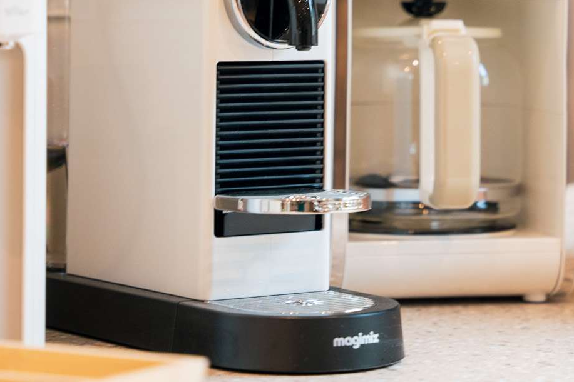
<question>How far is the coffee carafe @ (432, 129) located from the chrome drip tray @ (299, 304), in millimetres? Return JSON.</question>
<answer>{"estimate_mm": 185}</answer>
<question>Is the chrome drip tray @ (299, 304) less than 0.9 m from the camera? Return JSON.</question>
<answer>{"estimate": false}</answer>
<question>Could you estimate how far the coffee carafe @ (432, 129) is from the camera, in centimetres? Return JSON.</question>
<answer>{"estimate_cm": 151.5}</answer>
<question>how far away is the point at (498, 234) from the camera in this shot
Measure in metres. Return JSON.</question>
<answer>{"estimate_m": 1.580}</answer>
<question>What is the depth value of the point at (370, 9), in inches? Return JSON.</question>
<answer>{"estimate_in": 63.2}</answer>
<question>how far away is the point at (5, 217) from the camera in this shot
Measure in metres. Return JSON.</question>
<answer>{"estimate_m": 1.271}</answer>
